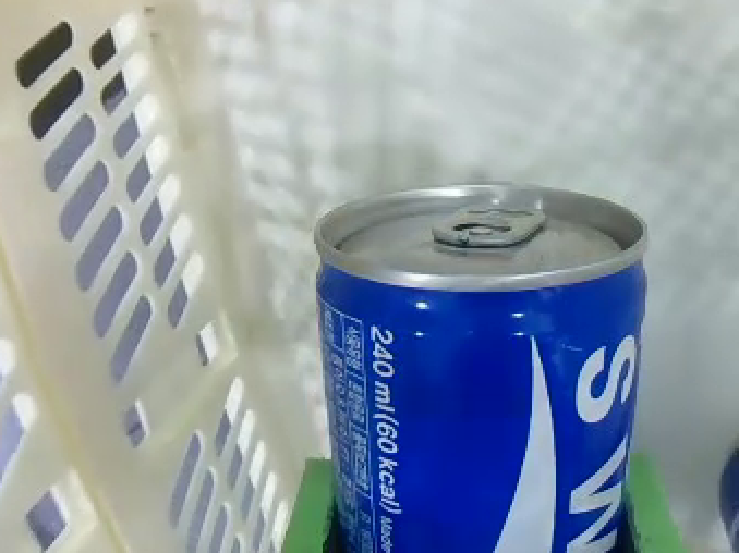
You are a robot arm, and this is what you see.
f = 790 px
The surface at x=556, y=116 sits 19.6 centimetres from the camera.
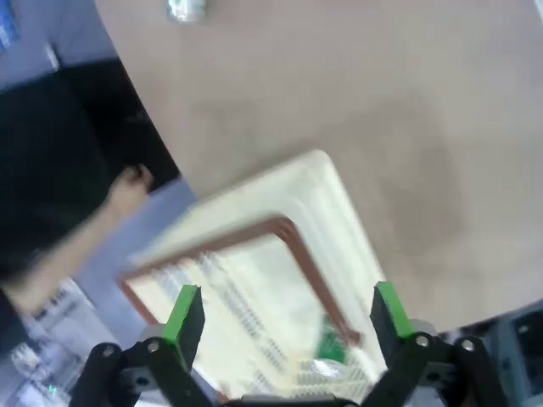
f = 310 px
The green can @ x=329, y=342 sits 40.9 centimetres from the camera.
